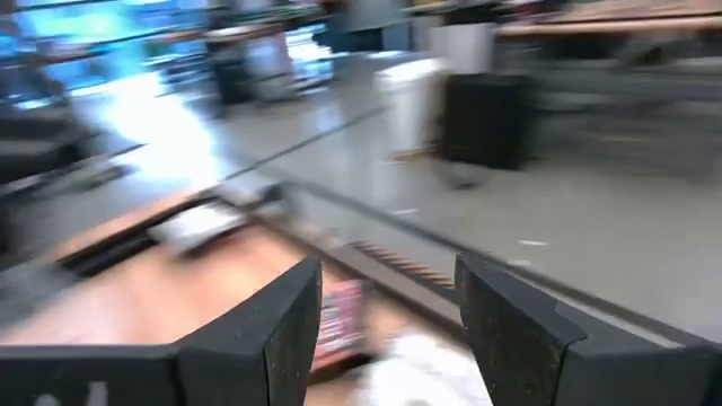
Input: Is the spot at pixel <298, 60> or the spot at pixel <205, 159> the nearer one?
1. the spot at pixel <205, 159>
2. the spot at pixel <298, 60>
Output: 1
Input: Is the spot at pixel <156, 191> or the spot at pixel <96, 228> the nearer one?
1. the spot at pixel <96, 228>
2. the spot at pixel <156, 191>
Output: 1
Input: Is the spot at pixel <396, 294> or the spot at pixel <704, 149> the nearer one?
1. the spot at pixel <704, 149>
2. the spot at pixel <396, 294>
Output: 2
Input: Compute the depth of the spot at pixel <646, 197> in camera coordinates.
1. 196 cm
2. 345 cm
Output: 1
